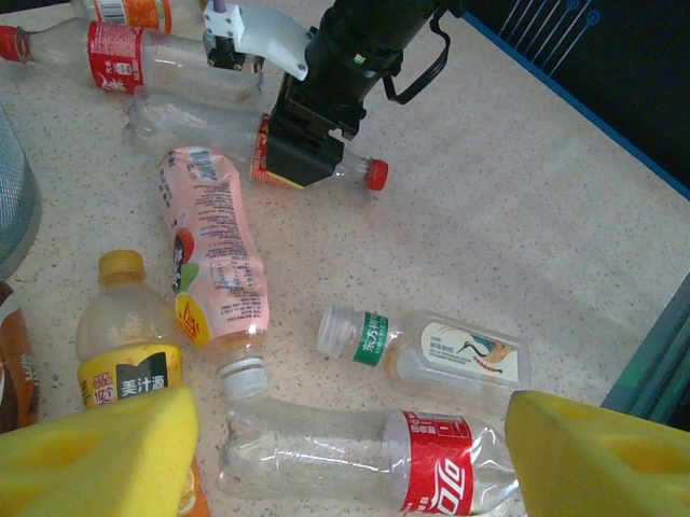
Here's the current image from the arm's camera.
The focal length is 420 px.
Depth-wise, the pink-labelled bottle at pixel (216, 248) or the yellow-capped bottle at pixel (127, 345): which comes first? The yellow-capped bottle.
Depth estimate for the red label at pixel (438, 463), please. 10.4in.
Which one is less deep in the scene, the green-labelled bottle at pixel (431, 347) or point (611, 405)? The green-labelled bottle at pixel (431, 347).
